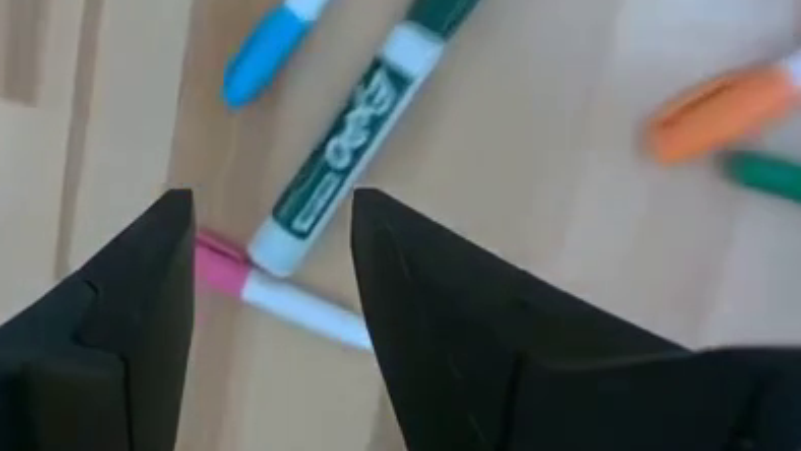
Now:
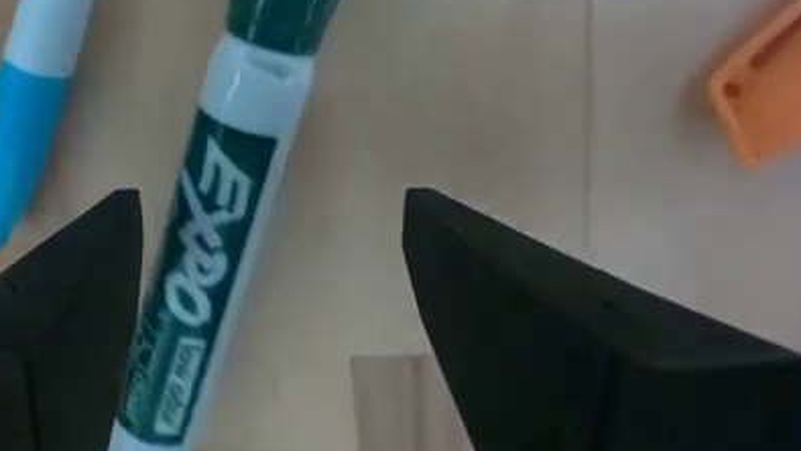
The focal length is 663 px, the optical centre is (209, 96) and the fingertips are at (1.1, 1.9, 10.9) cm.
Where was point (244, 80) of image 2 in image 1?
[404, 46]
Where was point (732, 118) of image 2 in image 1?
[659, 138]
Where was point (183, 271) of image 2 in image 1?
[342, 136]
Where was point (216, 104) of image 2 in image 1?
[386, 54]
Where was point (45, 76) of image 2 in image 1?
[301, 18]
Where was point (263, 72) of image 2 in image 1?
[416, 44]
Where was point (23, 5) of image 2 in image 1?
out of view
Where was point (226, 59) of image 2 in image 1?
[398, 33]
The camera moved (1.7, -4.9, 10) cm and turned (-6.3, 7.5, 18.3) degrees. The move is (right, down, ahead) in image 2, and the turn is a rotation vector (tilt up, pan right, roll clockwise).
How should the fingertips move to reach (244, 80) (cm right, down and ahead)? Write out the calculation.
Match in image 1: (404, 46)
Lens distortion: small
Corrected for the turn = (404, 46) rotated by (6.3, -7.5, -18.3) degrees = (280, -70)
Parallax in y = -70 − 80 = -150 px
Pixels from centre = -70 − 96 = -166 px
Depth = (focal length × move down − pixels from centre × move ahead) ÷ parallax = (663 × (-4.9) − (-166) × 10) ÷ (-150) = (-3248.7 − (-1660)) ÷ (-150) = -1588.7 ÷ (-150) = 10.6 cm
Right of the camera = (x − centre x) × depth ÷ focal length = (244 − 209) × 10.6 ÷ 663 = 0.6 cm
Down from the camera = (y − centre y) × depth ÷ focal length = (80 − 96) × 10.6 ÷ 663 = -0.3 cm
From the fingertips = (right, down, depth) − fingertips = (0.6, -0.3, 10.6) − (1.1, 1.9, 10.9) = (-0.5, -2.2, -0.3) cm
Is that point where the fingertips would close? no
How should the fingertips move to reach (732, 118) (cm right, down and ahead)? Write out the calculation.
Match in image 1: (659, 138)
Lens distortion: small
Corrected for the turn = (659, 138) rotated by (6.3, -7.5, -18.3) degrees = (527, -55)
Parallax in x = 527 − 732 = -205 px
Pixels from centre = 527 − 209 = 318 px
Depth = (focal length × move right − pixels from centre × move ahead) ÷ parallax = (663 × 1.7 − 318 × 10) ÷ (-205) = (1127.1 − 3180) ÷ (-205) = -2052.9 ÷ (-205) = 10.0 cm
Right of the camera = (x − centre x) × depth ÷ focal length = (732 − 209) × 10.0 ÷ 663 = 7.9 cm
Down from the camera = (y − centre y) × depth ÷ focal length = (118 − 96) × 10.0 ÷ 663 = 0.3 cm
From the fingertips = (right, down, depth) − fingertips = (7.9, 0.3, 10.0) − (1.1, 1.9, 10.9) = (6.8, -1.6, -0.9) cm
Is that point where the fingertips would close? no
